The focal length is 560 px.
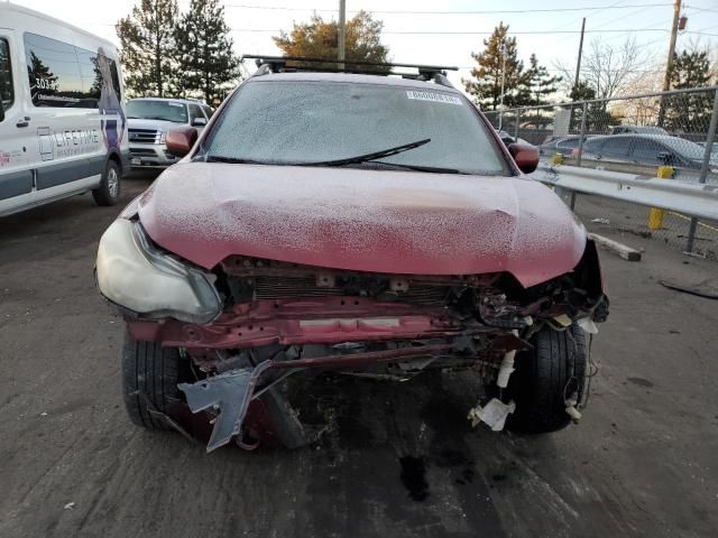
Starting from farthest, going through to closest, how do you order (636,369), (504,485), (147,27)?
(147,27)
(636,369)
(504,485)

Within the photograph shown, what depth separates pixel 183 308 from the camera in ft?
6.53

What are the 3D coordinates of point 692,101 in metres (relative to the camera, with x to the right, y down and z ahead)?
(4.09, -2.05, 6.85)

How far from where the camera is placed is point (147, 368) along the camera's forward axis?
2434mm

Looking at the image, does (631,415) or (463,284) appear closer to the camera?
(463,284)

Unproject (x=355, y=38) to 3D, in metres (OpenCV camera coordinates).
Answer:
(-0.26, -15.17, 36.84)

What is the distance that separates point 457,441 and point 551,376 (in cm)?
59

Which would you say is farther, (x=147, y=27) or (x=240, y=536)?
(x=147, y=27)

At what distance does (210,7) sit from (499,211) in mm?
36885

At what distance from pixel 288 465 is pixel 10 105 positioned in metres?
5.76

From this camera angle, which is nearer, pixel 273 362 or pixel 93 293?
pixel 273 362

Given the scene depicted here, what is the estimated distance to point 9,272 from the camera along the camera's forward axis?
5.53 metres

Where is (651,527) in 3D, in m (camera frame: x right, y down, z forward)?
(1.19, 1.06, 2.29)

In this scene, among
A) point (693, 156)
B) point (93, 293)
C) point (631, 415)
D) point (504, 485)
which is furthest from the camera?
point (693, 156)

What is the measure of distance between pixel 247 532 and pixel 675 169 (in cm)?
729

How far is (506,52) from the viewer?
177ft

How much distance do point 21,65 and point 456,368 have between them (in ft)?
21.0

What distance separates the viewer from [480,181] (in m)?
2.85

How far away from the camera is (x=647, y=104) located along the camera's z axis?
786 cm

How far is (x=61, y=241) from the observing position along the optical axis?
695cm

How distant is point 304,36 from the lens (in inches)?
1459

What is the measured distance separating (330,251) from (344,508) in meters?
1.09

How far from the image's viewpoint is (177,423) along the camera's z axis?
251 centimetres
